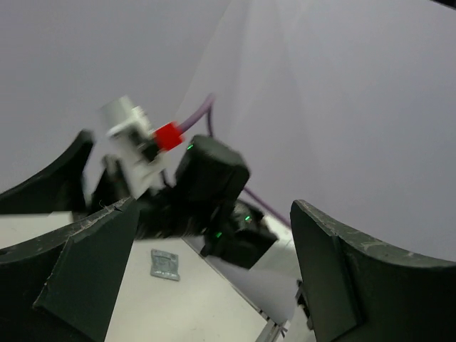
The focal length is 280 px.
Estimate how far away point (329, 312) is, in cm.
9.4
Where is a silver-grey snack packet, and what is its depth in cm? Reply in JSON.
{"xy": [165, 263], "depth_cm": 86.6}
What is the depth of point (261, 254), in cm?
33.8
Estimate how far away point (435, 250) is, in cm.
68.8
